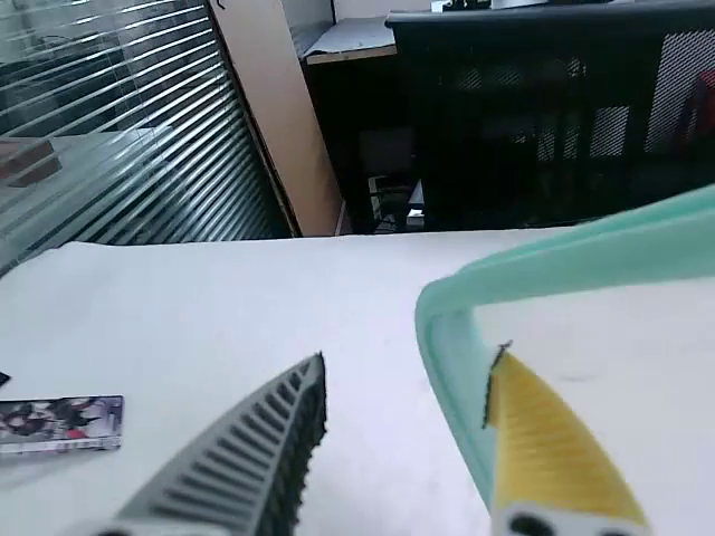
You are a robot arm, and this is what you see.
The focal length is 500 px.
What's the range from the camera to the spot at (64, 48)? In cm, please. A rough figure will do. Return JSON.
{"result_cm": 64}
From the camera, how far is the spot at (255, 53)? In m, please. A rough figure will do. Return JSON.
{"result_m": 1.01}
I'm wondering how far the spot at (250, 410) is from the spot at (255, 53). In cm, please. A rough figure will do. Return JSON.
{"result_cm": 103}
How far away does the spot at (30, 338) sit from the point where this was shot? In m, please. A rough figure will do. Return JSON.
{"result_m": 0.45}
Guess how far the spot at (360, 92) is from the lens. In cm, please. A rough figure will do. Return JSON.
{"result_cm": 145}
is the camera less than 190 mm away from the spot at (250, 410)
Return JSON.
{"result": true}
